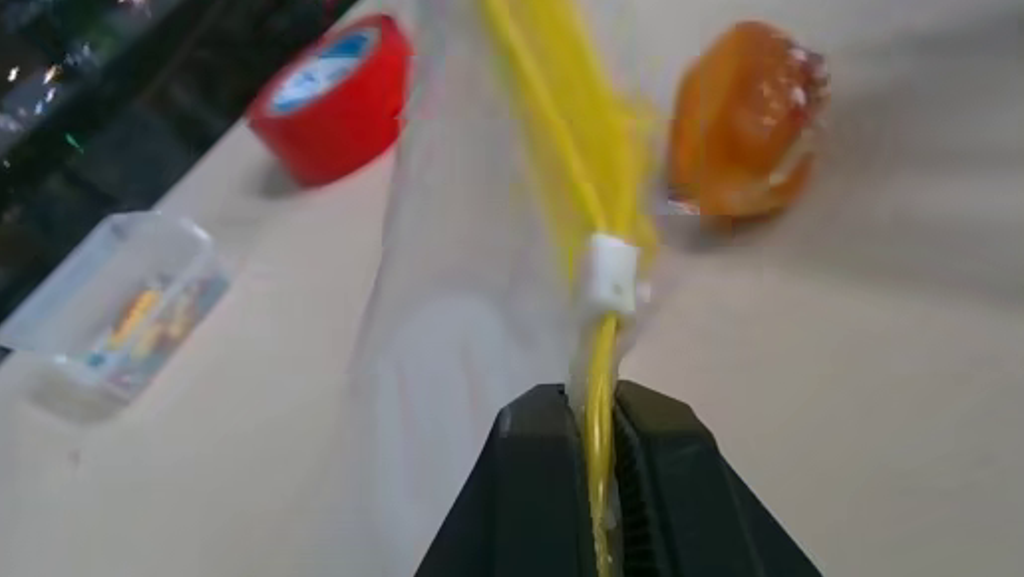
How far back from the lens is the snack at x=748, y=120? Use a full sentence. As far as I can tell, the snack at x=748, y=120 is 22.5 cm from the camera.
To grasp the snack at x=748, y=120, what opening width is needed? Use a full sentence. The width of the snack at x=748, y=120 is 4.5 cm.
